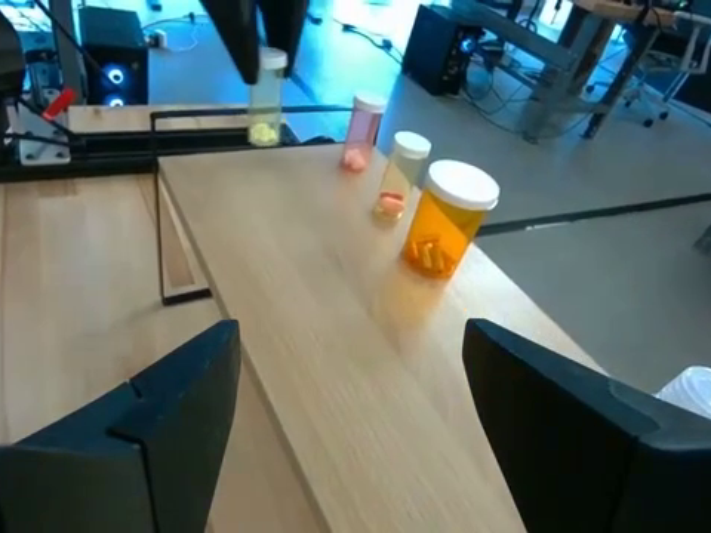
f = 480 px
What distance is the surface at (683, 206) from the camera at?
A. 618.8 cm
B. 282.7 cm
B
What's the z-distance of the surface at (292, 443) from the camera?
A. 21.1 cm
B. 13.7 cm
C. 32.4 cm
A
Tell me the distance from the viewpoint to the surface at (319, 449).
A. 203.8 cm
B. 21.3 cm
C. 95.9 cm
D. 45.2 cm
B
From this vantage point, how far off is the surface at (636, 153)?
A. 328.9 cm
B. 182.6 cm
C. 101.4 cm
A
What's the z-distance of the surface at (76, 397) from the camera?
A. 22.2 cm
B. 34.7 cm
B
Depth-wise, which is further back, the surface at (553, 133) or the surface at (200, 311)?
A. the surface at (200, 311)
B. the surface at (553, 133)
B
Give an estimate of the distance between the surface at (319, 449) and the surface at (683, 206).
A. 323.3 cm
B. 1469.0 cm
C. 535.5 cm
D. 886.9 cm
A
